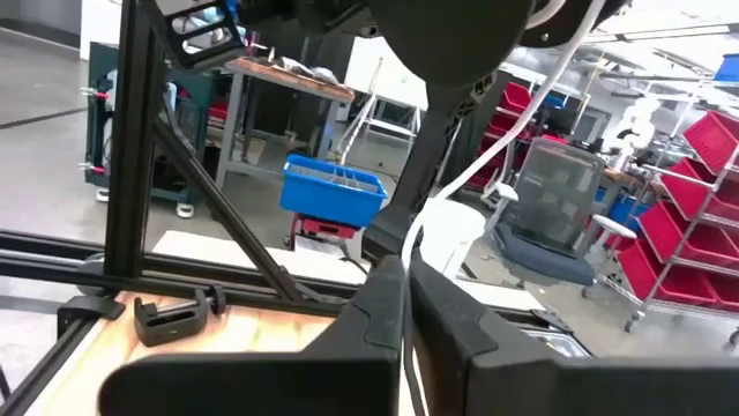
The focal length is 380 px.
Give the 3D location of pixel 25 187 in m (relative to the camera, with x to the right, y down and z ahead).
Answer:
(-1.868, -0.121, 2.003)

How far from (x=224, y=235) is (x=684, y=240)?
2922 mm

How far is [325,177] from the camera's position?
78.96 inches

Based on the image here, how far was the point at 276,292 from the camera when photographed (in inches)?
21.31

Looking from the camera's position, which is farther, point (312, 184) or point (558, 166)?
point (558, 166)

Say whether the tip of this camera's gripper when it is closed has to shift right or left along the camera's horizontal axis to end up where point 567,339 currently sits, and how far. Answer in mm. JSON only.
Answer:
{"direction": "right", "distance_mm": 334}

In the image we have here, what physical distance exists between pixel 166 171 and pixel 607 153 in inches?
127.77

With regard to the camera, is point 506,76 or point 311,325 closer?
point 311,325

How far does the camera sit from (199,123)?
81.66 inches

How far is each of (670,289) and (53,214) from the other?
3.80m

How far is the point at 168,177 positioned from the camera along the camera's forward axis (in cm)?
231.1

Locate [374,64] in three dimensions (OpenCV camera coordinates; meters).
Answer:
(0.039, -1.715, 4.387)

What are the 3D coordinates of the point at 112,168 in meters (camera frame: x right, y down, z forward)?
(-0.298, -0.048, 0.426)

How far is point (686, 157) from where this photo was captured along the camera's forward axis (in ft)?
8.41

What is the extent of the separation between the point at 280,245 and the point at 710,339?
3373 mm

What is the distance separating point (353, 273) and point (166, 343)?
1.090ft

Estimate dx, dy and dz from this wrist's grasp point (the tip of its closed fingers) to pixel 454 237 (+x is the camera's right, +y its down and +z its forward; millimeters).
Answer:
(357, 102, 1547)

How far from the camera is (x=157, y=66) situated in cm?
39.9

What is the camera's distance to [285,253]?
0.69 metres

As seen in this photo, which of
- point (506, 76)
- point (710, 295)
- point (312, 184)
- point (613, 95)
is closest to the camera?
point (312, 184)

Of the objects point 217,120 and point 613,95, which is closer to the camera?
point 217,120

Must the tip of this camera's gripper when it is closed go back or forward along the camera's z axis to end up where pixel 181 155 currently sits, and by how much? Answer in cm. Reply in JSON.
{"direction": "forward", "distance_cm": 32.9}

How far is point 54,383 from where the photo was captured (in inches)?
13.58

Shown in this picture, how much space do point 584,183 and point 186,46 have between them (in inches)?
103.55

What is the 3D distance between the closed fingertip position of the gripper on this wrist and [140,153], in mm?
424

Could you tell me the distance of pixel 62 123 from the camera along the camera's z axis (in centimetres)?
306.4

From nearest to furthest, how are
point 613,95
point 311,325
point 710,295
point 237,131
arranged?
point 311,325, point 237,131, point 710,295, point 613,95
